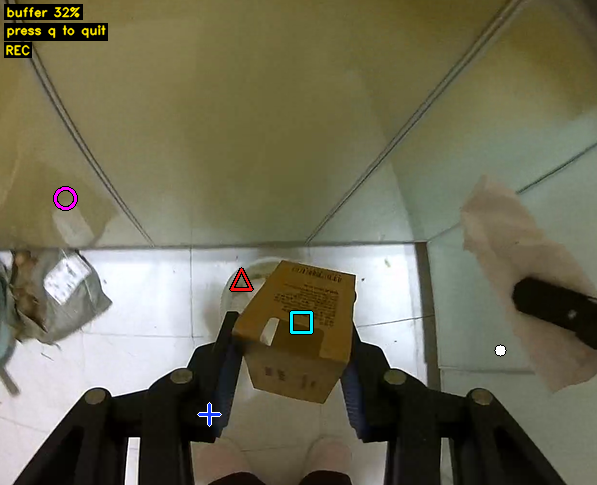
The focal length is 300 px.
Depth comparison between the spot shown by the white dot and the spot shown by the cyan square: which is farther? The spot shown by the white dot
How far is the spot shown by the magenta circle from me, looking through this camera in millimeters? 339 mm
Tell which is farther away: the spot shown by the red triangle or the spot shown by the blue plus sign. The spot shown by the red triangle
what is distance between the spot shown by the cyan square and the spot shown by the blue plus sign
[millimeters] 47 mm
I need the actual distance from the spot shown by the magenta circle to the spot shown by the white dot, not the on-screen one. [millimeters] 838 mm
